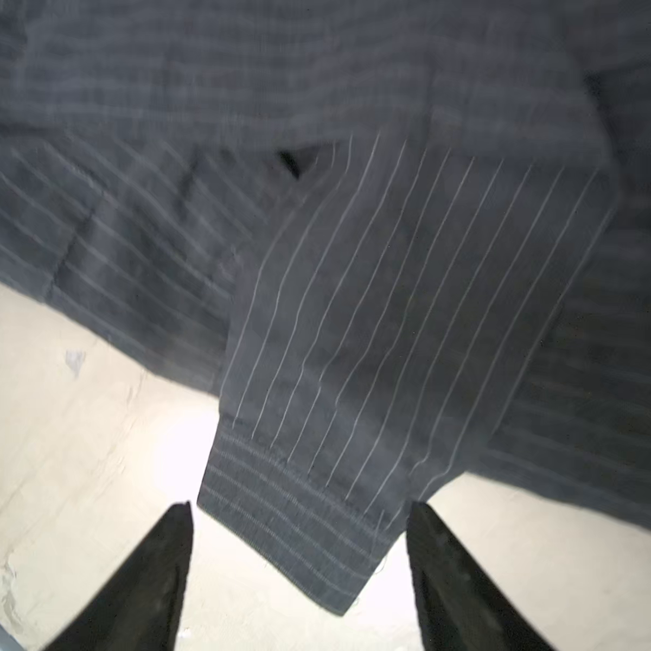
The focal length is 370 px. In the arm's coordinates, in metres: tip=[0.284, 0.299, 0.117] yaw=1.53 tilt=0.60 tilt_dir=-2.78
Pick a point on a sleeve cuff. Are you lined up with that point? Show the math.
Sleeve cuff: at (292, 536)
Going straight down, the gripper lands at: (340, 450)
Offset right in the picture ≈ -0.026 m
Offset up in the picture ≈ -0.044 m
Picture right, in the arm's axes = (cos(yaw), sin(yaw)) = (cos(1.53), sin(1.53)) = (0.041, 0.999)
Picture up, in the arm's axes = (-sin(yaw), cos(yaw)) = (-0.999, 0.041)
Move = offset right × picture right + offset up × picture up = -0.026 × (0.041, 0.999) + (-0.044) × (-0.999, 0.041) = (0.043, -0.028) m
New position = tip + move = (0.284, 0.299) + (0.043, -0.028) = (0.327, 0.271) m
Distance to move = √(0.043² + (-0.028)²) = 0.051 m
Lined up (within 0.02 m)? 0.051 ≥ 0.02, so no
